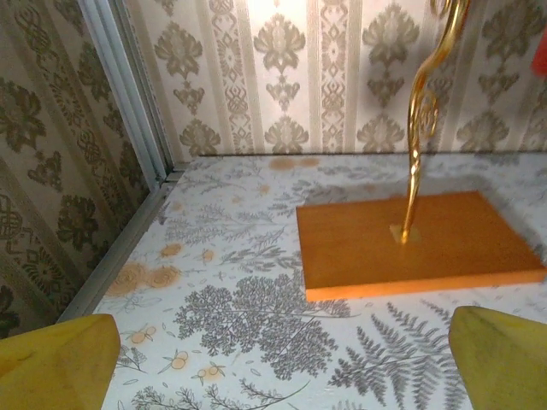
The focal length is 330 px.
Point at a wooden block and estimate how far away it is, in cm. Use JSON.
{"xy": [462, 245], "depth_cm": 31.6}
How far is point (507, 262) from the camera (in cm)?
29.5
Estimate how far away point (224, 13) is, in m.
0.43
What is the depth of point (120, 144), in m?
0.49
